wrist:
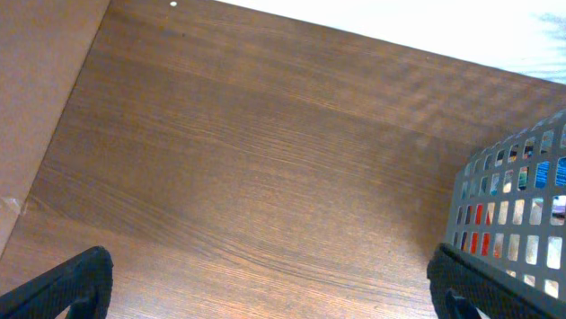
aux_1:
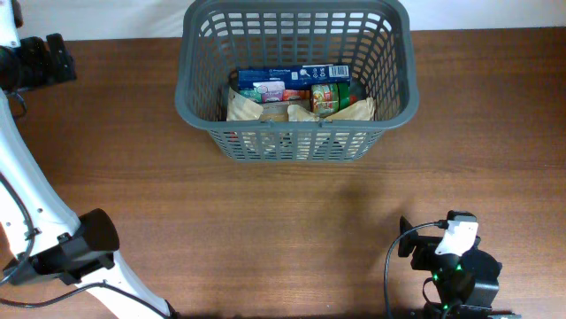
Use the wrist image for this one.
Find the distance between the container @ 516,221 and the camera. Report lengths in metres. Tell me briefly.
Roughly 0.287 m from the viewpoint.
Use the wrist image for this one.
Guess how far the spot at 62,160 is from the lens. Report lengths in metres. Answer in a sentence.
It's 0.461 m away.
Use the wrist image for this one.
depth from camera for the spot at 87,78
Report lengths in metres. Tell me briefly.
Maybe 0.489 m.
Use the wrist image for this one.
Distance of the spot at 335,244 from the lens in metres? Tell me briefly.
Close to 0.439 m.
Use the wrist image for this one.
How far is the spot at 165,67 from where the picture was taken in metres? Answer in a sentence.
The spot at 165,67 sits about 0.494 m away.
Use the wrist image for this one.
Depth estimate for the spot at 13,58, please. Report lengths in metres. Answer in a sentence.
Its depth is about 0.385 m.
